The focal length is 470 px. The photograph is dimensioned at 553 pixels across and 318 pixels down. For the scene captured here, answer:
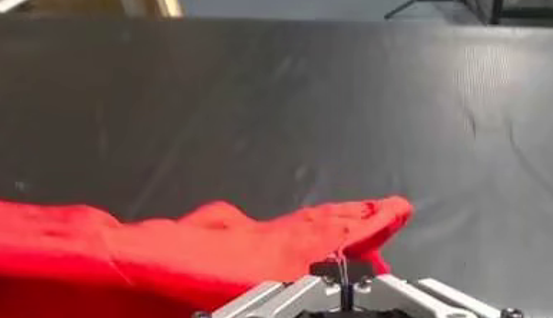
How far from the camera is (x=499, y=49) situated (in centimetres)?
44.5

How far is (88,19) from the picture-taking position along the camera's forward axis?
635 mm

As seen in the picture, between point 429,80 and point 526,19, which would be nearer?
point 429,80

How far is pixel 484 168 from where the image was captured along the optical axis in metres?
0.33

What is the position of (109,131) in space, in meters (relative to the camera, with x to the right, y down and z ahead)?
(-0.146, -0.025, 0.432)

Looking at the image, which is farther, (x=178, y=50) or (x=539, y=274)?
(x=178, y=50)

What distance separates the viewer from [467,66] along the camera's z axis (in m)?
0.43

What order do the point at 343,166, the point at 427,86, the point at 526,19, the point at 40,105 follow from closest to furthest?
1. the point at 343,166
2. the point at 427,86
3. the point at 40,105
4. the point at 526,19

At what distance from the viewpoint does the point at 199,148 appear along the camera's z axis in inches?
15.58

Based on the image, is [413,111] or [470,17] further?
[470,17]

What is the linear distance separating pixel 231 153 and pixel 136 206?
8.2cm

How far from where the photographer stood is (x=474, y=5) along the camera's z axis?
7.344ft

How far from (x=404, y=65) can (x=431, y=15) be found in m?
1.99

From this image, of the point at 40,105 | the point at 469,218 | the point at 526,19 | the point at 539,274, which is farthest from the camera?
the point at 526,19

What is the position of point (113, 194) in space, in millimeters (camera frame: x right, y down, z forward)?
(-121, 26, 368)

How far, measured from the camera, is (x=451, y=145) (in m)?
0.35

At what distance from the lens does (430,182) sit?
32.7 cm

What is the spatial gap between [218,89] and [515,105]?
26.8 cm

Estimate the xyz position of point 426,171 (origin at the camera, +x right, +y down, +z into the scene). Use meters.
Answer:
(0.110, 0.009, 0.337)

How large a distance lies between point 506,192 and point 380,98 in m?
0.14

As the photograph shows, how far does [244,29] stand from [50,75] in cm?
21.4

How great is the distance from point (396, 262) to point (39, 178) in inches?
11.39

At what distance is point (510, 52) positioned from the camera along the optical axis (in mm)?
440
